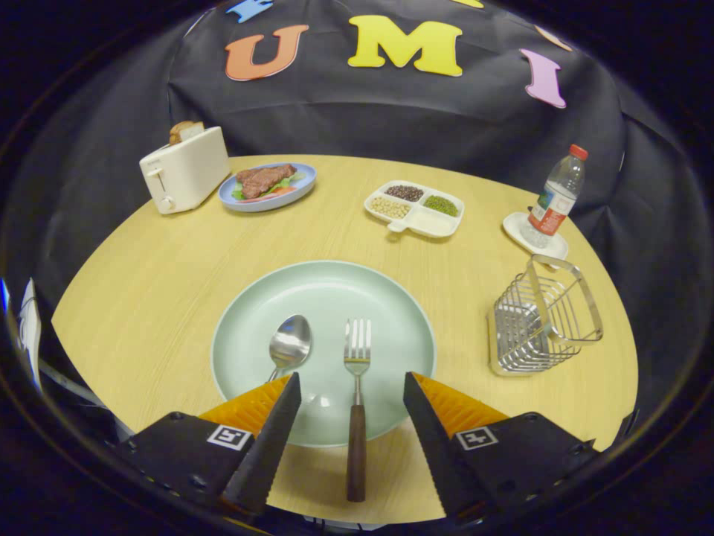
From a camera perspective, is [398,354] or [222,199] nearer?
[398,354]

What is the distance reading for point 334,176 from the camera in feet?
1.68

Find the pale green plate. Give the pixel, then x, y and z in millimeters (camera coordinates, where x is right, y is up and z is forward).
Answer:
(391, 298), at (35, -35, 240)

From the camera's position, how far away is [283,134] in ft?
2.21

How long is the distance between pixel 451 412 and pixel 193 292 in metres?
0.30

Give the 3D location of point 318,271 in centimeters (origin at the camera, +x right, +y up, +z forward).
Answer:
(-4.1, -0.4, 25.5)

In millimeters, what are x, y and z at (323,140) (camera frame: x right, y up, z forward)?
(-114, 487, 684)

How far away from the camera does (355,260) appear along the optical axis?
0.30 metres

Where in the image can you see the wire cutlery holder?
(543,318)

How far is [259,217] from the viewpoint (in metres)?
0.38

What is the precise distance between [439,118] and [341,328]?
0.74 meters

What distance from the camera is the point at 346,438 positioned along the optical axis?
13.0 centimetres

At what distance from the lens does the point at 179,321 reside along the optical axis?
0.704 ft

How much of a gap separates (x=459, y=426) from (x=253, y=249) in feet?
1.07

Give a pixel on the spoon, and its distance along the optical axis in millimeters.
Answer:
[288, 346], 200 millimeters

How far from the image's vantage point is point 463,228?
0.38 metres

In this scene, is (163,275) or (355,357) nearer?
(355,357)

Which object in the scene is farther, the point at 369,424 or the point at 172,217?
the point at 172,217

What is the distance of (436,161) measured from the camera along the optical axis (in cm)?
68.0

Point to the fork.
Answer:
[357,406]

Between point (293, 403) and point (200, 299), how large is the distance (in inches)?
7.94
